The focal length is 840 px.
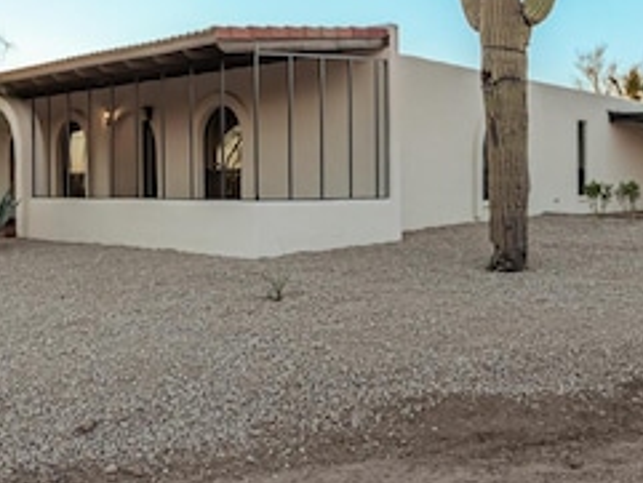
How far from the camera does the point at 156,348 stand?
22.1 ft

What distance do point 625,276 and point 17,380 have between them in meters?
6.72

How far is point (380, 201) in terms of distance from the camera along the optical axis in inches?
503

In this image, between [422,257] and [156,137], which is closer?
[422,257]

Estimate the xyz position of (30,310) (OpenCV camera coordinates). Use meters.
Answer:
(-2.87, 0.67, 8.32)

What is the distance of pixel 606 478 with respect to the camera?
4506 millimetres

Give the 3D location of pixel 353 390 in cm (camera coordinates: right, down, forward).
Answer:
(22, 101, 583)

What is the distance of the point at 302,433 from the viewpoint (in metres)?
5.21

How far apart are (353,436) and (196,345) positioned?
2057 mm

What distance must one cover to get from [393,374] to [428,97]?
1053 cm

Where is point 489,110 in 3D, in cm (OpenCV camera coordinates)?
(199, -156, 986)

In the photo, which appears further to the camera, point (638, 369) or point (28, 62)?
point (28, 62)

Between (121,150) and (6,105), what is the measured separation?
2.92 meters

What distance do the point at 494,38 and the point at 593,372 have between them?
15.5 feet

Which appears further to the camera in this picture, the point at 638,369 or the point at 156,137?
the point at 156,137

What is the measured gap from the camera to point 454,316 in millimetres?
7631

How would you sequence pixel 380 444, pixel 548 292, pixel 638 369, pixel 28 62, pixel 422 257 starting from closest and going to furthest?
1. pixel 380 444
2. pixel 638 369
3. pixel 548 292
4. pixel 422 257
5. pixel 28 62

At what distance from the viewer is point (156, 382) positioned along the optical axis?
235 inches

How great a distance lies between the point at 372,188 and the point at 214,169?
3.52 metres

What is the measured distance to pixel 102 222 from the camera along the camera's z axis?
553 inches

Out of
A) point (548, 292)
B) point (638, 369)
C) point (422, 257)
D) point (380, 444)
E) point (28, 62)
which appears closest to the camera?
point (380, 444)

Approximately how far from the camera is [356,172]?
46.2ft

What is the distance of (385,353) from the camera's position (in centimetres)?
653
